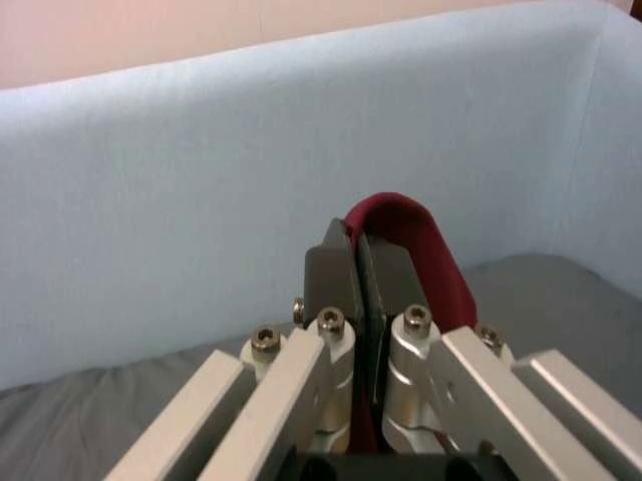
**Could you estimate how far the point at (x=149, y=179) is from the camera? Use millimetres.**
510 mm

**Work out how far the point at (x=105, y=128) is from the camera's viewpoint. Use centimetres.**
47.4 cm

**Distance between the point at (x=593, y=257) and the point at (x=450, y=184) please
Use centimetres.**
30.7 cm

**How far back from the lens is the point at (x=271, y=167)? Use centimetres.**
54.1 cm

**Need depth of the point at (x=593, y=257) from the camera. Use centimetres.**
63.4 cm

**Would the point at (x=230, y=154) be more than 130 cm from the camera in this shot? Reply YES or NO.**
NO

